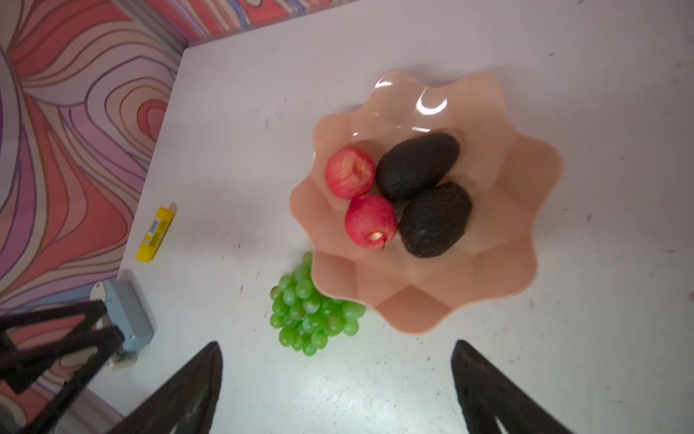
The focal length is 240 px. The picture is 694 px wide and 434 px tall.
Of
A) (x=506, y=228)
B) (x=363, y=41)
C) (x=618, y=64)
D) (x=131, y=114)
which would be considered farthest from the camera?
(x=131, y=114)

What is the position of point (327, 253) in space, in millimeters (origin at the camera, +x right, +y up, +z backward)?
(-7, -40, -280)

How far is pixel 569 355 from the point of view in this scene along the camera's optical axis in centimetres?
21.8

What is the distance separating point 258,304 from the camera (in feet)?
1.16

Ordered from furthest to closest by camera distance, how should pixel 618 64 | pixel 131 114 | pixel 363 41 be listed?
pixel 131 114 > pixel 363 41 > pixel 618 64

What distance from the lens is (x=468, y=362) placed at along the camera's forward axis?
8.3 centimetres

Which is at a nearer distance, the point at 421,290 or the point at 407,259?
the point at 421,290

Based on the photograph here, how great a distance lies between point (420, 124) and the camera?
28.7cm

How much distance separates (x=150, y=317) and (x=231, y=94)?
16.46 inches

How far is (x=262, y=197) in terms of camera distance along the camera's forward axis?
39.4cm

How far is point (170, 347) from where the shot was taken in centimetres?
40.1

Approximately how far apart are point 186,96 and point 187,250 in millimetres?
333

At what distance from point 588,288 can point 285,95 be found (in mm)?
459

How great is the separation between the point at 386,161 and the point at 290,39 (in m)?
0.35

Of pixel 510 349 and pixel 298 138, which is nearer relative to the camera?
pixel 510 349

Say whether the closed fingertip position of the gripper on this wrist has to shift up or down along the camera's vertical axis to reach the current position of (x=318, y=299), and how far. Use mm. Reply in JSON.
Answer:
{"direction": "down", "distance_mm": 33}

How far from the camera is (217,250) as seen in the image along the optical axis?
0.41 m

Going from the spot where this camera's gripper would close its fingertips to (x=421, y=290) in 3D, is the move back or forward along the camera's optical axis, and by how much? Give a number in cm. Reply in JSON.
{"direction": "forward", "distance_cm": 16.0}

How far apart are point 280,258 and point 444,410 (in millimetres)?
253

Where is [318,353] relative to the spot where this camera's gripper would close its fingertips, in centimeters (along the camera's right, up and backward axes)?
(-1.6, -11.1, -21.1)

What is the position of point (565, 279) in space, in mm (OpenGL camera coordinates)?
(221, -56, -230)

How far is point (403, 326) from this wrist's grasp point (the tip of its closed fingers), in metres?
0.15

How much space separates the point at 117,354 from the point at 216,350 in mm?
480

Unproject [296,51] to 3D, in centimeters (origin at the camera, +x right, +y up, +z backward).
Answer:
(-6.6, 27.9, -44.0)

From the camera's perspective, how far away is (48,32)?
1.414ft

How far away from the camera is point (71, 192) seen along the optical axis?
0.48 m

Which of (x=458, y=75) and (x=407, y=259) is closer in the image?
(x=407, y=259)
